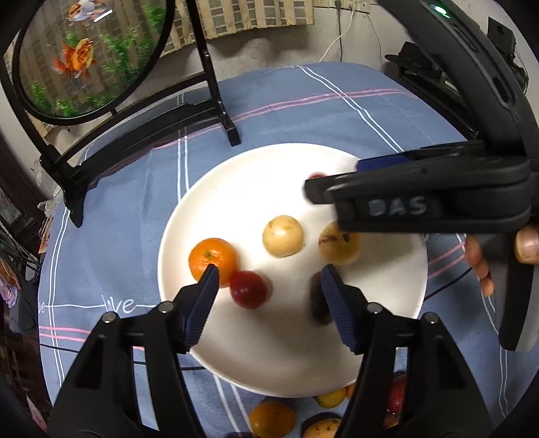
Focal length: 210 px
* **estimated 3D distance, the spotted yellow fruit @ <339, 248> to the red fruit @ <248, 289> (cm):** 8
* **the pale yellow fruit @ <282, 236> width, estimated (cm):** 4
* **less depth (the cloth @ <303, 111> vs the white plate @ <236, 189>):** white plate
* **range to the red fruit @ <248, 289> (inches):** 6
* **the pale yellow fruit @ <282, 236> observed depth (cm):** 17
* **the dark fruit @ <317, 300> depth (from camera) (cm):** 17
